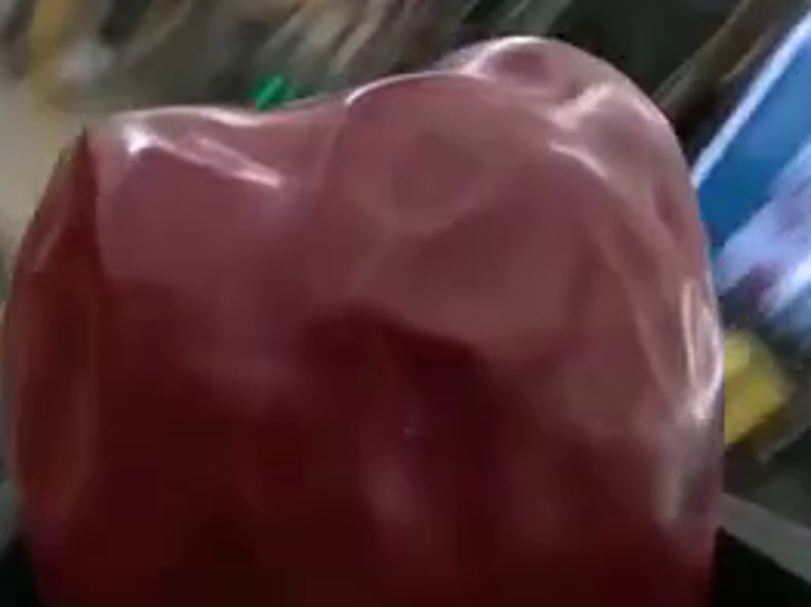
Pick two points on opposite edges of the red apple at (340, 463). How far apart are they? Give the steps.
Physical size ~ 5.7 cm
Edge pixels: (13, 463), (716, 463)
Size in the image = 716 - 13 = 703 px
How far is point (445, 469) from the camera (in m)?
0.071
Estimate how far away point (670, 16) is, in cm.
473.7
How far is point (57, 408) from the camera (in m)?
0.078
